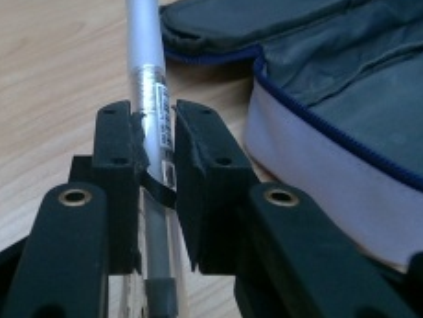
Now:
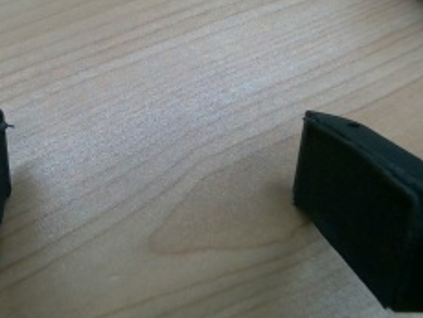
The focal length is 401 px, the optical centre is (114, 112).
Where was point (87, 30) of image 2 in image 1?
hidden
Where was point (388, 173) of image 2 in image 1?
on the gripper
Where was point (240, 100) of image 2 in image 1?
hidden
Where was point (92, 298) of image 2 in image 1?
out of view
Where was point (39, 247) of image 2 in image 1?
out of view
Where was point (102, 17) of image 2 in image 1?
hidden
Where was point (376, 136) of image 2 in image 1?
on the gripper
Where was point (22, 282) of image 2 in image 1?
out of view
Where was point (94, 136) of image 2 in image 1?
out of view
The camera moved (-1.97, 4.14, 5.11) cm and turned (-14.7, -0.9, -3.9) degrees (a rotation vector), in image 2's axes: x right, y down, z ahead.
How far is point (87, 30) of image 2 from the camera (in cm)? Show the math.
Same point in image 1: hidden, so can't triangulate
Estimated depth ≈ 13.1 cm
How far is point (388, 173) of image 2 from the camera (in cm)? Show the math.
Same point in image 1: it moves with the camera, so can't triangulate
Estimated depth ≈ 6.5 cm
